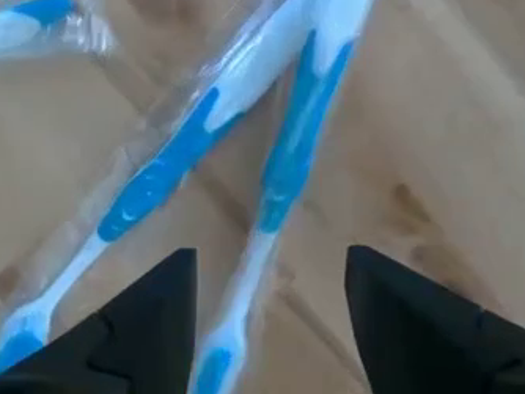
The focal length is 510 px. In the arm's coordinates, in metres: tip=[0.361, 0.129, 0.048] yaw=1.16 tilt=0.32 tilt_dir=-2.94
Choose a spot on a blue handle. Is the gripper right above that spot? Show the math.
Blue handle: pixel (293, 153)
Going straight down, the gripper lands at: (296, 218)
Offset right in the picture ≈ -0.001 m
Offset up in the picture ≈ 0.022 m
Picture right, in the arm's axes = (cos(yaw), sin(yaw)) = (cos(1.16), sin(1.16)) = (0.399, 0.917)
Picture up, in the arm's axes = (-sin(yaw), cos(yaw)) = (-0.917, 0.399)
Move = offset right × picture right + offset up × picture up = -0.001 × (0.399, 0.917) + 0.022 × (-0.917, 0.399) = (-0.021, 0.008) m
New position = tip + move = (0.361, 0.129) + (-0.021, 0.008) = (0.340, 0.137) m
Distance to move = √((-0.021)² + 0.008²) = 0.022 m
Lined up (within 0.02 m)? 0.022 ≥ 0.02, so no
